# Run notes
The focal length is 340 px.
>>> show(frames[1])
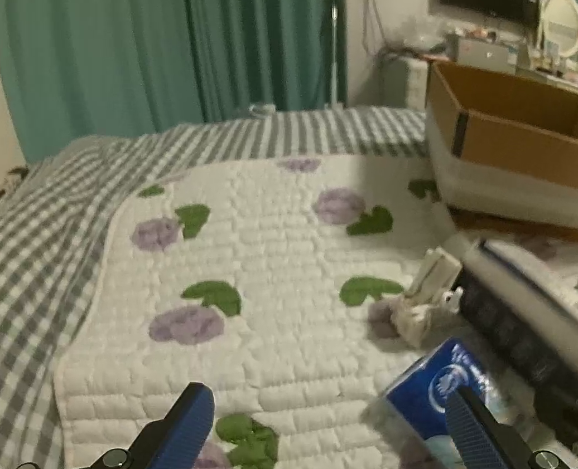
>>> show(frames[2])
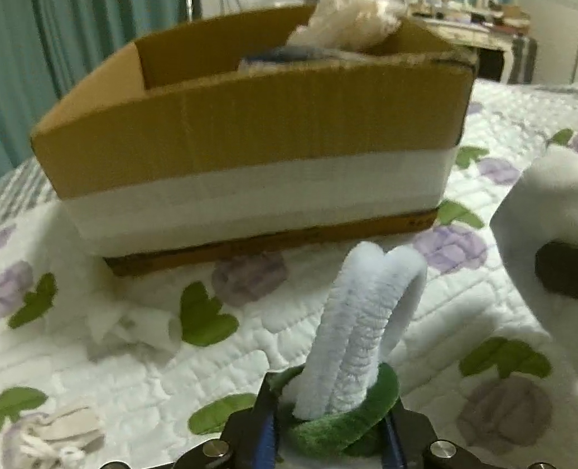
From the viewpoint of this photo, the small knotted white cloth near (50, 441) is 11.7 centimeters away.
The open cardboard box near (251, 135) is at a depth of 13.6 centimeters.
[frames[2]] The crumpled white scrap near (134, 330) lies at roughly 16.8 centimeters from the camera.
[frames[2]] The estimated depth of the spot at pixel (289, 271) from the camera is 18.8 centimeters.
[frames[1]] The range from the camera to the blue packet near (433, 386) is 14.5 centimeters.
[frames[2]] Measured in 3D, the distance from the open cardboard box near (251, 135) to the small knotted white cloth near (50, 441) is 17.3 centimeters.
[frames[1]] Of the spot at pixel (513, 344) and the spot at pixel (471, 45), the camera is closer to the spot at pixel (513, 344).
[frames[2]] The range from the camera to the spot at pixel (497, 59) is 179.4 centimeters.
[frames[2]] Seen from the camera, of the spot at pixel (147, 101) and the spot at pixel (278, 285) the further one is the spot at pixel (278, 285).
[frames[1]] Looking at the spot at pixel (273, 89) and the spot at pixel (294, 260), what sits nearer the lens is the spot at pixel (294, 260).
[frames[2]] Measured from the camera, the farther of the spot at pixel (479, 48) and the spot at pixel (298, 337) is the spot at pixel (479, 48).
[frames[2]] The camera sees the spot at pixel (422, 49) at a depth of 20.8 centimeters.
